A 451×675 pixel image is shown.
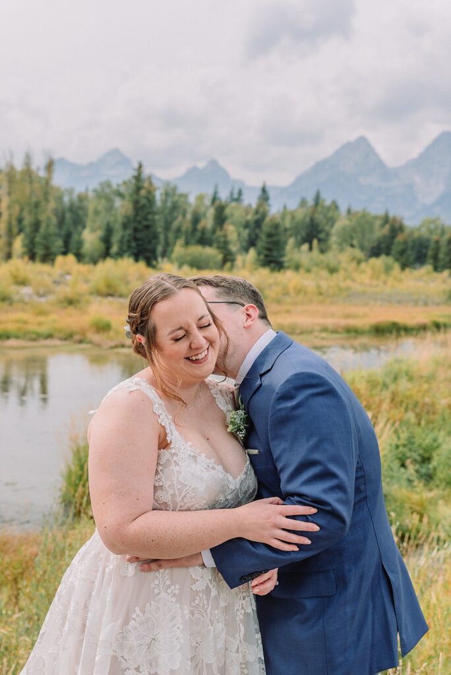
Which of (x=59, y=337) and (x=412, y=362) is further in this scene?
(x=59, y=337)

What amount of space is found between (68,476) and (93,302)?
844 centimetres

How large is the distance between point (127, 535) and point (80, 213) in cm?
1611

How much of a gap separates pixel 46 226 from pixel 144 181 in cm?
321

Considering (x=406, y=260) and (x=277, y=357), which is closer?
(x=277, y=357)

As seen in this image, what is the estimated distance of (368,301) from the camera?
1748 centimetres

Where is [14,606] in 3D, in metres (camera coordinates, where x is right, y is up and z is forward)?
(-1.24, -1.58, 3.54)

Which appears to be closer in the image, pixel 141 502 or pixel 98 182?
pixel 141 502

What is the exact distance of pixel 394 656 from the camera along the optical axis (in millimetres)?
1737

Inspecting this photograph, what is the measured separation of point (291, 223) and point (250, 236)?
1.71 meters

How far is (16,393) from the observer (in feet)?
43.5

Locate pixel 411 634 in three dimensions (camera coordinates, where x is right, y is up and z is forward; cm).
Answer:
(56, -90, 183)

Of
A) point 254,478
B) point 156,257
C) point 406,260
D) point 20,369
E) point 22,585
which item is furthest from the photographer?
point 406,260

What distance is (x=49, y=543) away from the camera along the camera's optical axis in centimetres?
391

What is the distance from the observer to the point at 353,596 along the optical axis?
5.52 feet

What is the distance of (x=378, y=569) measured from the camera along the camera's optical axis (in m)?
1.74

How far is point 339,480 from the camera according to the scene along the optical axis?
1537 mm

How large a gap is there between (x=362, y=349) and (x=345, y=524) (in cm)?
1333

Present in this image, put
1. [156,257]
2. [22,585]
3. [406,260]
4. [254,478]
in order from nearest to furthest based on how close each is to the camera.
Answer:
[254,478], [22,585], [156,257], [406,260]

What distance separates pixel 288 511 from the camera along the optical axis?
1.55 metres

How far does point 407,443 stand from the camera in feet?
24.5

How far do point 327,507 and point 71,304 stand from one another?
45.3ft

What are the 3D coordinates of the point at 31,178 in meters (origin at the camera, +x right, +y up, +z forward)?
(-5.13, 4.22, 15.99)
